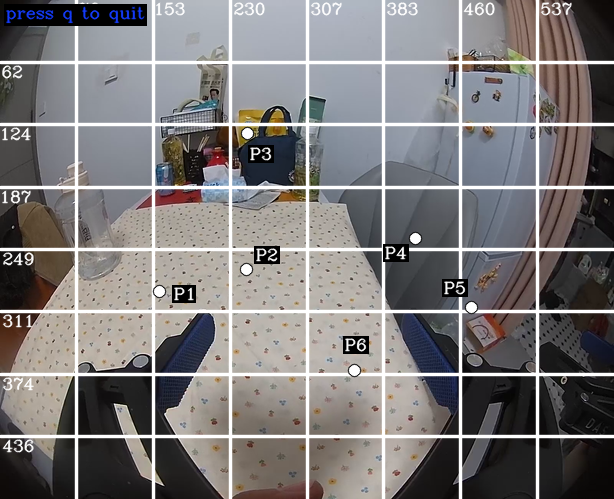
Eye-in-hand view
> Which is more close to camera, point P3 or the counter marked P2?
the counter marked P2
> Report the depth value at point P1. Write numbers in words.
thirty-four centimetres
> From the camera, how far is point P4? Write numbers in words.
sixty-six centimetres
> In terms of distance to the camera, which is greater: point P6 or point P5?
point P5
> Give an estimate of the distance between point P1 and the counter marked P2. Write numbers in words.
sixteen centimetres
